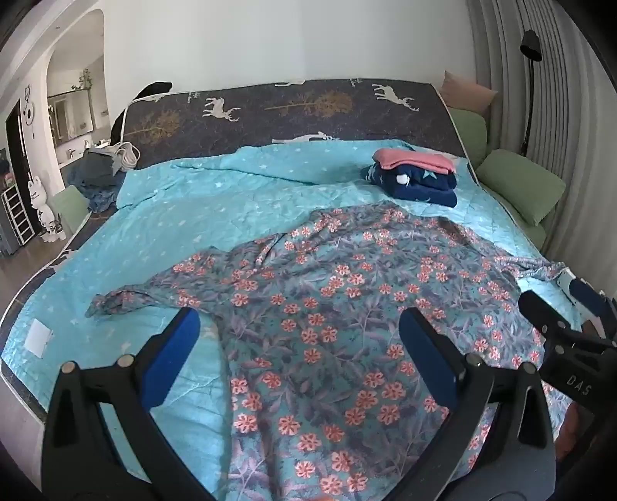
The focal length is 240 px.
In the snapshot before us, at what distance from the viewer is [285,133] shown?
40.28 inches

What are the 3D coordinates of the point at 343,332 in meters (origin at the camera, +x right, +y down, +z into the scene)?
(0.048, 0.095, 0.238)

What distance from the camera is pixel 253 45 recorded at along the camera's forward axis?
1.028 m

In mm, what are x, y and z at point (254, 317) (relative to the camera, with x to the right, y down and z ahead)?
(-51, 86, 263)

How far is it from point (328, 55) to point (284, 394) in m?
1.534

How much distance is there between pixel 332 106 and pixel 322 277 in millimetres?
1056

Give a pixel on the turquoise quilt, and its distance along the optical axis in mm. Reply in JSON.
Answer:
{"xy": [192, 215], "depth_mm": 569}

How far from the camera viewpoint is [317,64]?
1.100 meters

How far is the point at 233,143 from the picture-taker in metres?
1.019

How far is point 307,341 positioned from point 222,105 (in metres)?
1.296

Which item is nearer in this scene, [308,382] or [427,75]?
[308,382]

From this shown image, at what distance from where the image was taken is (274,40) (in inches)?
39.92

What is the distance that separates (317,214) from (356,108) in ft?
2.918

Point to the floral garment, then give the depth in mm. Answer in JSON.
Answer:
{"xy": [347, 308], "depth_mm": 269}

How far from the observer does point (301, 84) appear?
1112mm

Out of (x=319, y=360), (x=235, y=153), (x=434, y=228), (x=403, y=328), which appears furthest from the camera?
(x=235, y=153)

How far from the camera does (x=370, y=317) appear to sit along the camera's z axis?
0.250 meters

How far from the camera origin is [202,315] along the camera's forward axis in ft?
0.897

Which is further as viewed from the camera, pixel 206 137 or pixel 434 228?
pixel 206 137
